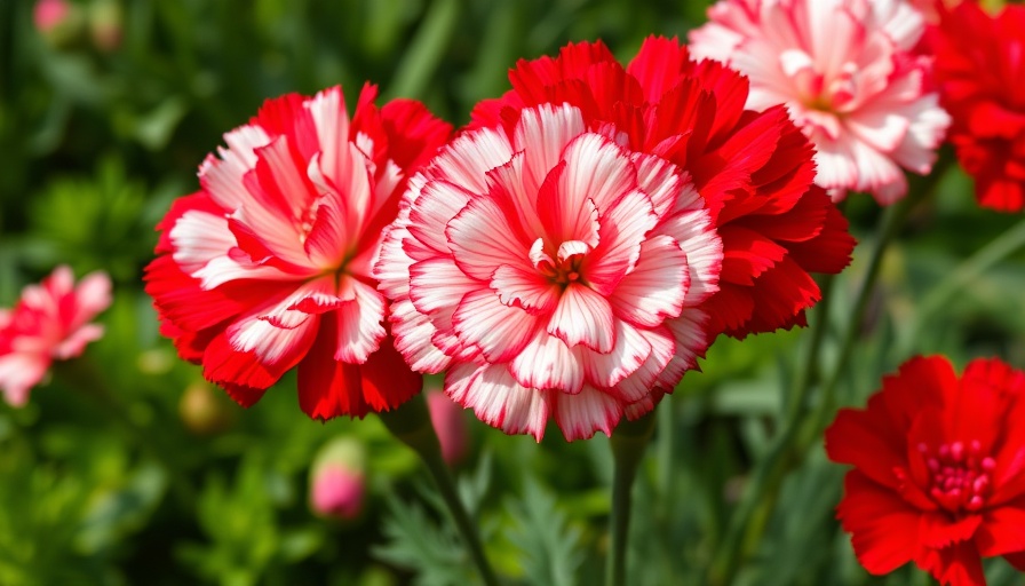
### Give the true size of the solid red carnation at [714, 160] along its longest axis.
a) 0.065 m b) 0.104 m
a) 0.065 m

